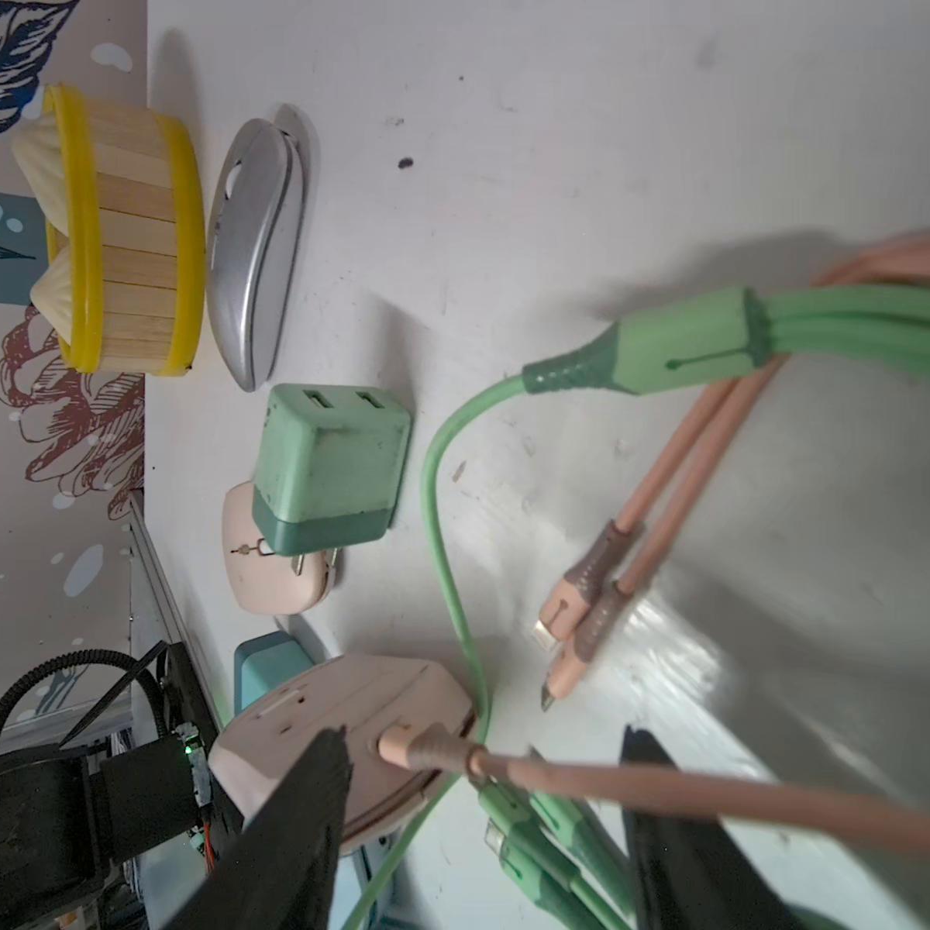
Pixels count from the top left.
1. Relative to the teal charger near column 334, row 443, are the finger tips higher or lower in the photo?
lower
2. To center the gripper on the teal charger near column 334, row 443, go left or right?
left
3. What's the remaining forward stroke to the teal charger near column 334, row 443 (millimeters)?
approx. 76 mm
